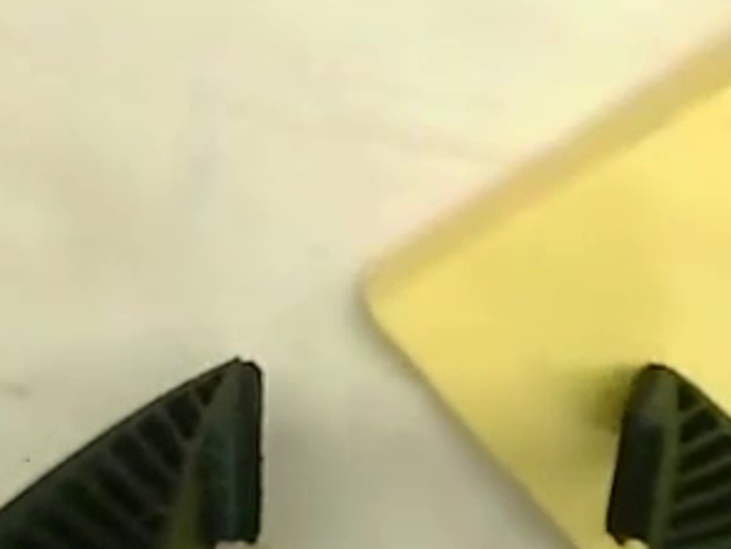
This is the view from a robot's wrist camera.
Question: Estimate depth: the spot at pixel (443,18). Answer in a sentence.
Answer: The spot at pixel (443,18) appears at a camera distance of 11.1cm.

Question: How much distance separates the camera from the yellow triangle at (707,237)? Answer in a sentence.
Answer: Judging by eye, the yellow triangle at (707,237) is 11.6cm from the camera.

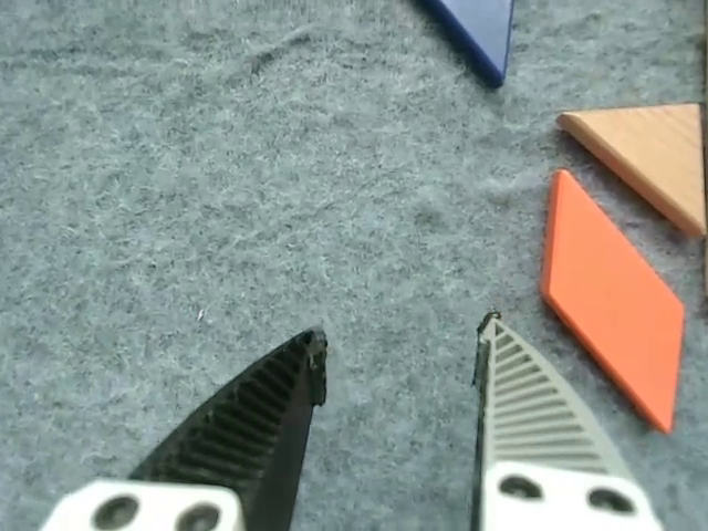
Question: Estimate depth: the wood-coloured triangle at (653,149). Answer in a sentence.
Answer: The wood-coloured triangle at (653,149) appears at a camera distance of 13.0cm.

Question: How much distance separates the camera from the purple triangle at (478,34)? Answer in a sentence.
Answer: Judging by eye, the purple triangle at (478,34) is 13.5cm from the camera.

